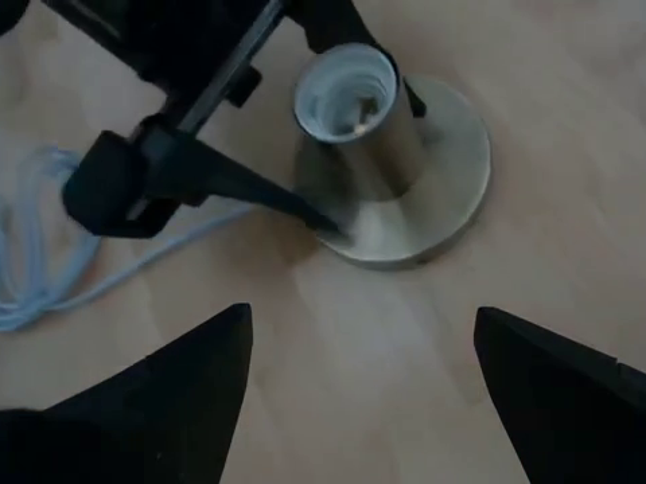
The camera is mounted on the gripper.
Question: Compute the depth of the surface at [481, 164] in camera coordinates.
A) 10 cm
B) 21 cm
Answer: B) 21 cm

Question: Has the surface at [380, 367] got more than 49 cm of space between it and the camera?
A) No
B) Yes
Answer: A) No

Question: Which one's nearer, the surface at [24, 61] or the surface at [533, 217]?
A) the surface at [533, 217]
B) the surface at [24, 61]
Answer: A) the surface at [533, 217]

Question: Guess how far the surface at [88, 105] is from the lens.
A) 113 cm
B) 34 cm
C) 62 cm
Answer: B) 34 cm

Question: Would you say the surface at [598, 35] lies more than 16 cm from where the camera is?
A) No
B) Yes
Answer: B) Yes

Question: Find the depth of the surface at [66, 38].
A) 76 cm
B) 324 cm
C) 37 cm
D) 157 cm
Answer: C) 37 cm

